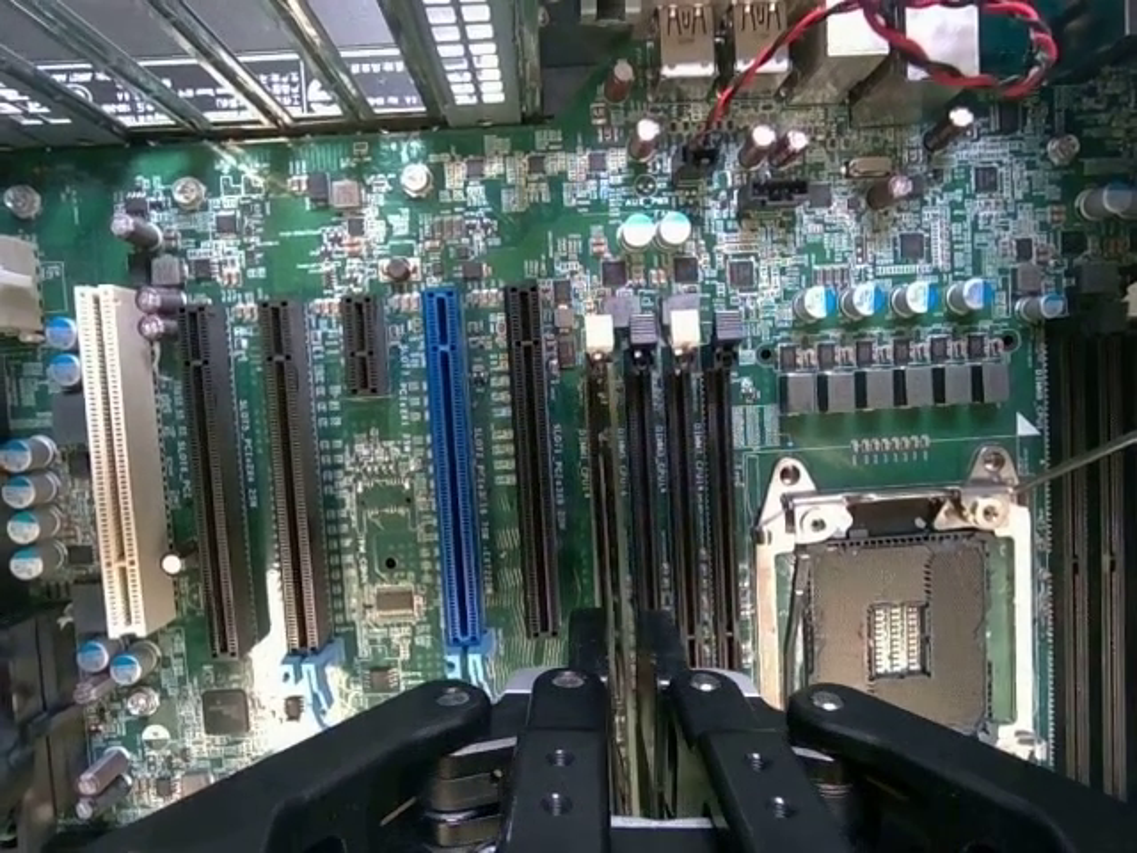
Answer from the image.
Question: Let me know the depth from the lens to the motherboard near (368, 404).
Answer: 185 mm

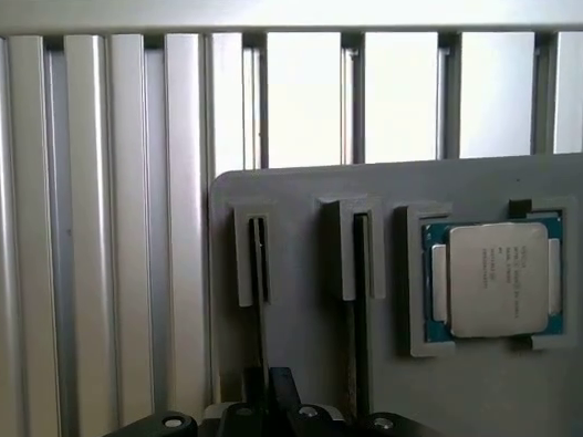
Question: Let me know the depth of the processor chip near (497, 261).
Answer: 159 mm

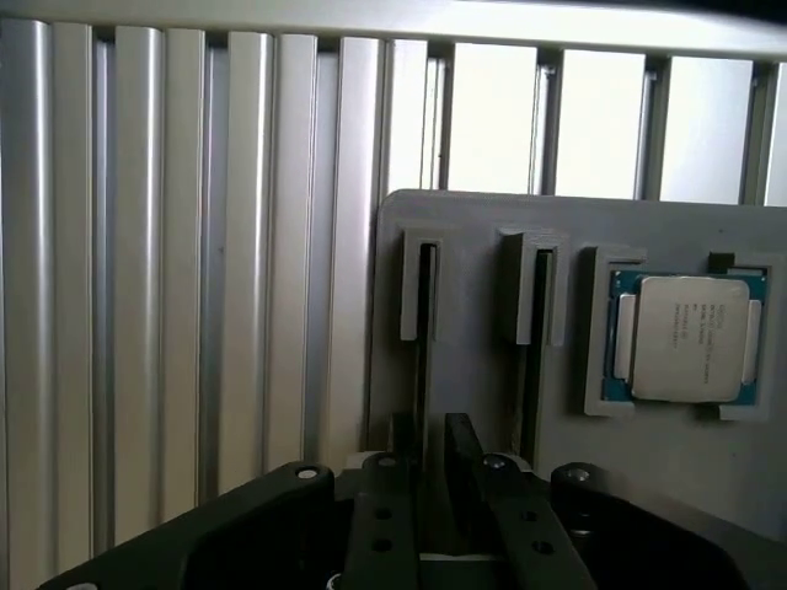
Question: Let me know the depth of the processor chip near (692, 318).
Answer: 160 mm

